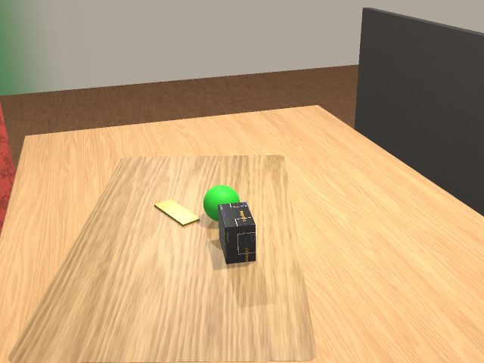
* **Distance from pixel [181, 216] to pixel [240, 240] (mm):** 164 millimeters
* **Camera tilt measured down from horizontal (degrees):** 25 degrees
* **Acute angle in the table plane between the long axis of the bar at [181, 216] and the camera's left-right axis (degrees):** 52 degrees
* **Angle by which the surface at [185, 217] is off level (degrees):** 0 degrees
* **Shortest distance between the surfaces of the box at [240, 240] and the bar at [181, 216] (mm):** 66 millimeters
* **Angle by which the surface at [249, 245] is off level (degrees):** 90 degrees
